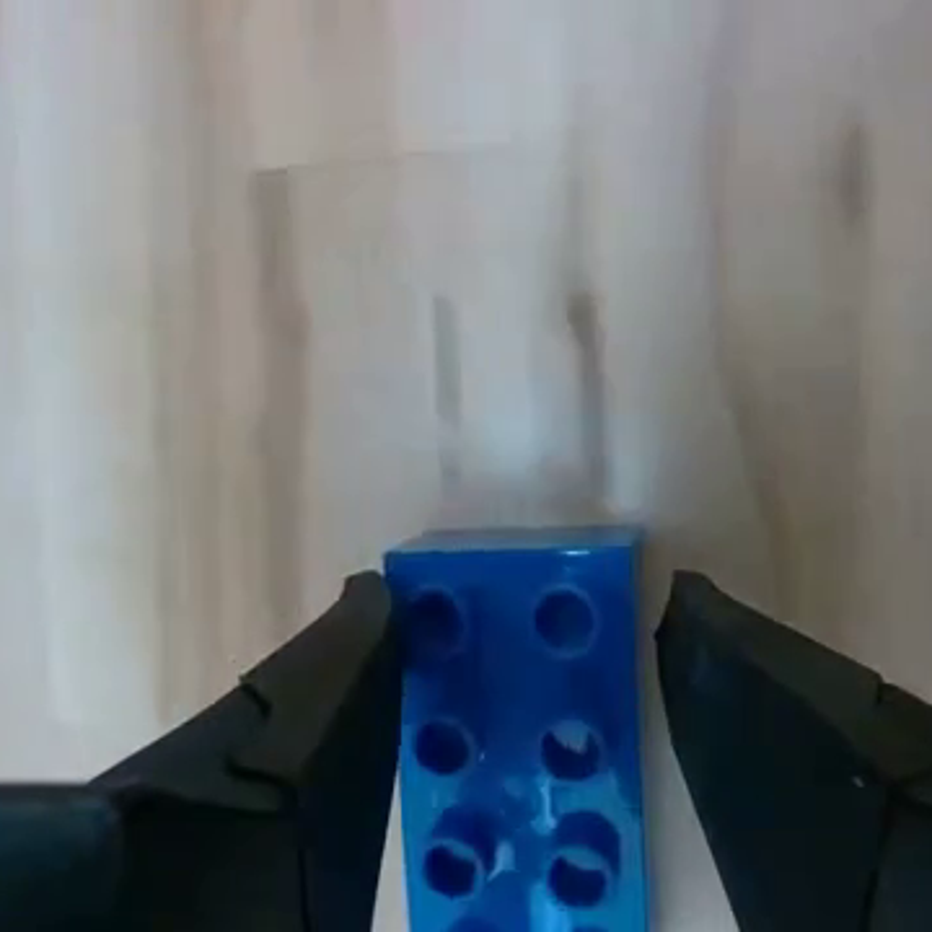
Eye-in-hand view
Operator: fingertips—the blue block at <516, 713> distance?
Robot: Around 13 mm
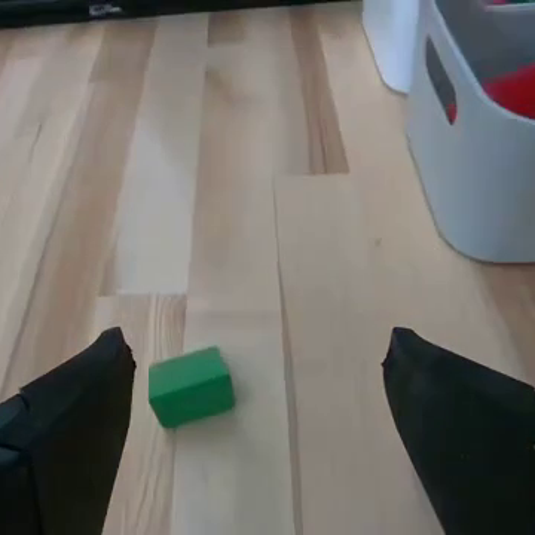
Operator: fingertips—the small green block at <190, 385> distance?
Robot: Around 75 mm
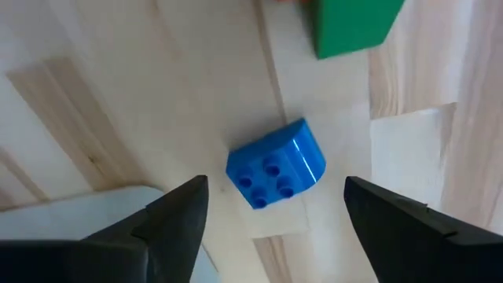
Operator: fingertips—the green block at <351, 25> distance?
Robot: Around 70 mm
